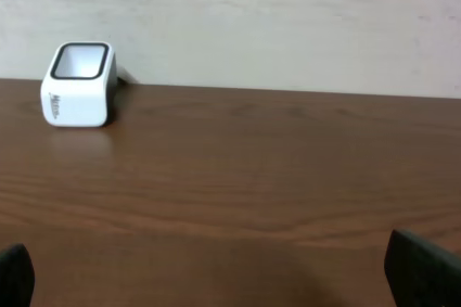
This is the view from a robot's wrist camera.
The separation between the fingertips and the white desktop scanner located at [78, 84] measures 41.8 cm.
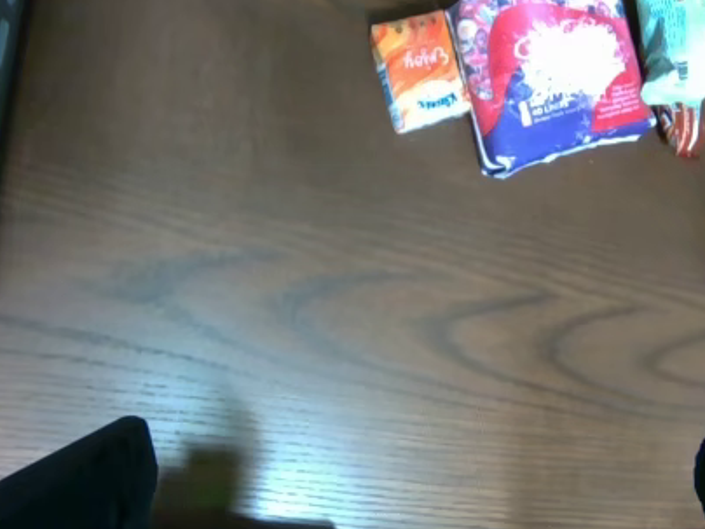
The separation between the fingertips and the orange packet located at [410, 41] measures 34.1 cm.
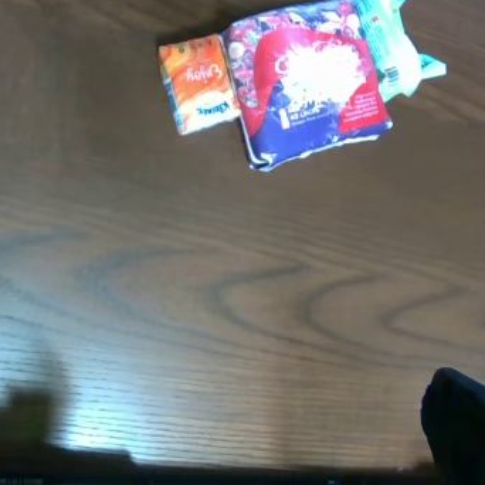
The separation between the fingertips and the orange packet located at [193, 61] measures 33.9 cm.
